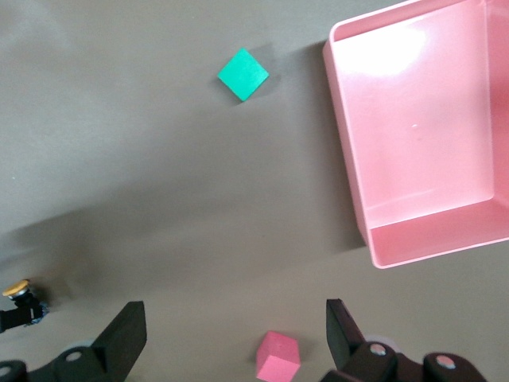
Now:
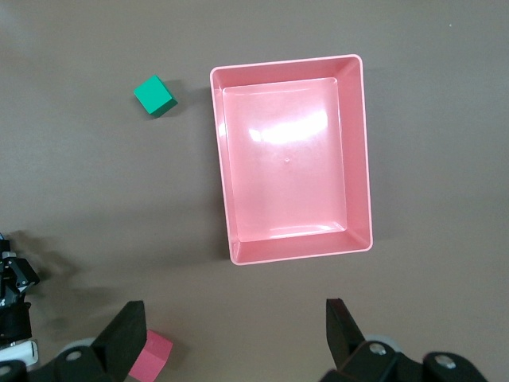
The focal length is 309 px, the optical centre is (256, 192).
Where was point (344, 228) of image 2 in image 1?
[491, 195]
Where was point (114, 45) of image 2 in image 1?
[175, 15]
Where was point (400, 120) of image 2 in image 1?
out of view
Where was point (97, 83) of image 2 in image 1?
[163, 70]
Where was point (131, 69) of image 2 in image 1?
[202, 43]
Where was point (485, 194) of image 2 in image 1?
out of view
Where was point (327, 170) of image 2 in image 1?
[469, 129]
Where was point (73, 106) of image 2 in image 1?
[141, 106]
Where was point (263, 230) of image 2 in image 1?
[390, 213]
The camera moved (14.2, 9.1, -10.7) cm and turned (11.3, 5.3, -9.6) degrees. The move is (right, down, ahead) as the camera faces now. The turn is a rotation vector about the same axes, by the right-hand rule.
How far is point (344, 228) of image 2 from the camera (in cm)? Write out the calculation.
Same point in image 1: (491, 195)
Lens distortion: small
Without the rotation = (491, 195) rotated by (-11.3, -5.3, 9.6) degrees = (447, 291)
Disparity in x = 447 - 344 = 103 px
Pixels from centre = 447 - 256 = 191 px
Depth = (focal length · move right - pixels from centre · move ahead) / disparity = (309 · 14.2 - 191 · (-10.7)) / 103 = (4387.8 - (-2043.7)) / 103 = 6431.5 / 103 = 62.4 cm
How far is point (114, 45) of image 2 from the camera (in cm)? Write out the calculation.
Same point in image 1: (175, 15)
Lens distortion: small
Without the rotation = (175, 15) rotated by (-11.3, -5.3, 9.6) degrees = (177, 73)
Disparity in x = 177 - 114 = 63 px
Pixels from centre = 177 - 256 = -79 px
Depth = (focal length · move right - pixels from centre · move ahead) / disparity = (309 · 14.2 - (-79) · (-10.7)) / 63 = (4387.8 - 845.3) / 63 = 3542.5 / 63 = 56.2 cm
